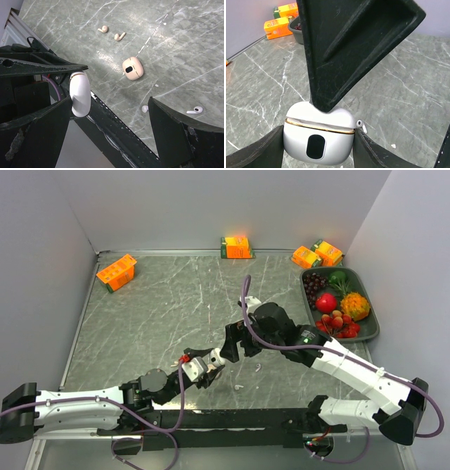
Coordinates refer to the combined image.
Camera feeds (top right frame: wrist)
* **gripper opening for the white charging case at (x=318, y=139) (cm):** 5.1
* **the white charging case at (x=318, y=139) observed depth (cm):** 12.8
